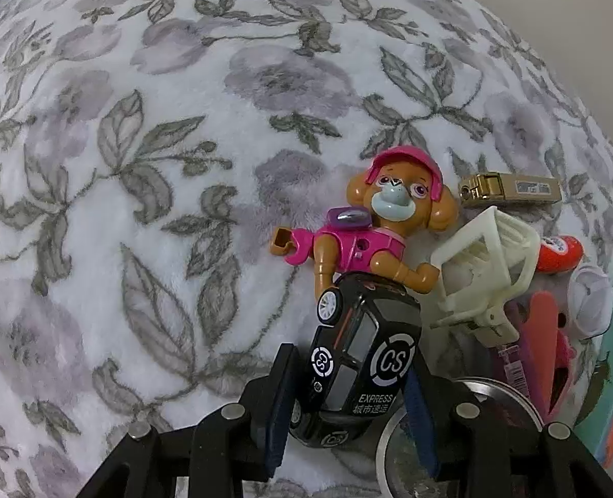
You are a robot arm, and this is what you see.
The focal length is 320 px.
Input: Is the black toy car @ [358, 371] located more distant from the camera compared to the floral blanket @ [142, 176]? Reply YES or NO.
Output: NO
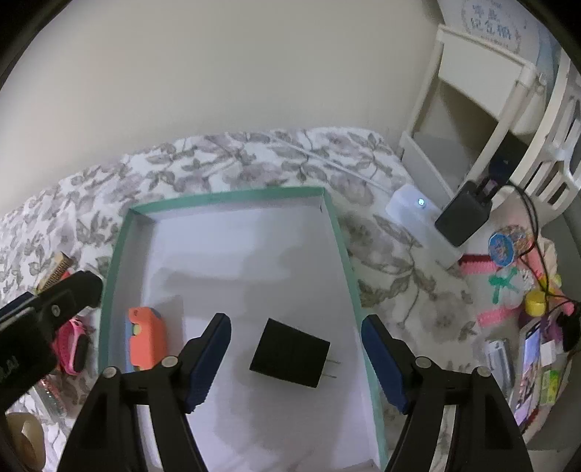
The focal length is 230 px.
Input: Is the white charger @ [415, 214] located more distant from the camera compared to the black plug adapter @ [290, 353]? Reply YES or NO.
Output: YES
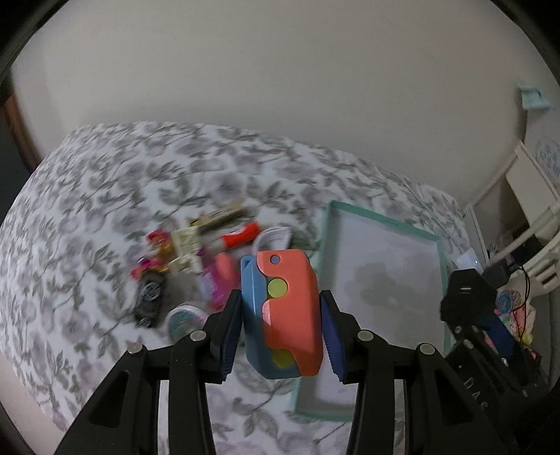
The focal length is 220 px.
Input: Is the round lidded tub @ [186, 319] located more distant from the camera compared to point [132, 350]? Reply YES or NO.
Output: YES
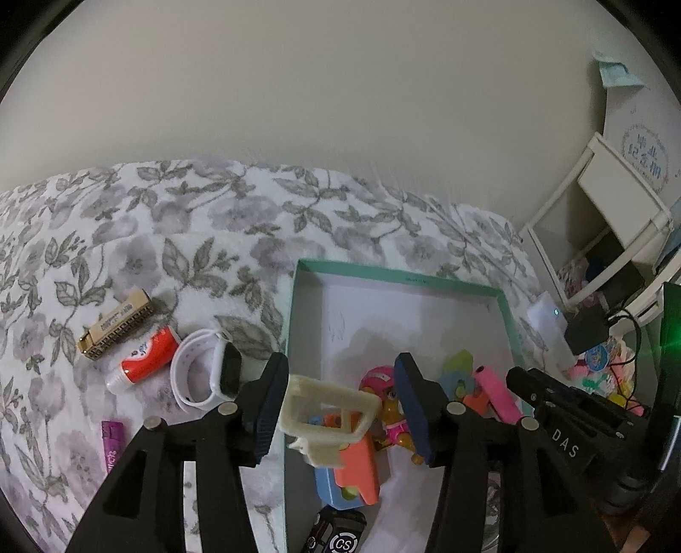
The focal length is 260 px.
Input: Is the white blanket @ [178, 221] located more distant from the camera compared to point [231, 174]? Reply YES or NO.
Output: NO
